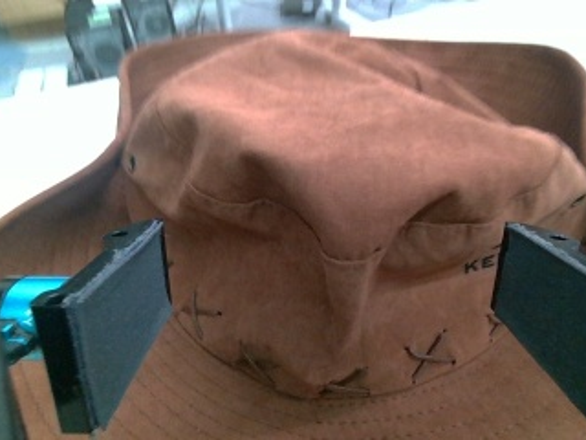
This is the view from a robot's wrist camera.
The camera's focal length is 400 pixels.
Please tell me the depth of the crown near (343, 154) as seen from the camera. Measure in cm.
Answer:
12.0
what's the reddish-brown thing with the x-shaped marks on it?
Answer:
a hat with a wide brim
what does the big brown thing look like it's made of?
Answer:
fabric, maybe canvas
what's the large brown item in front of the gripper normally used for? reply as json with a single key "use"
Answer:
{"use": "wearing on the head for shade from the sun"}
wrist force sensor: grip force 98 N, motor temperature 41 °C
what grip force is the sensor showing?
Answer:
98 N
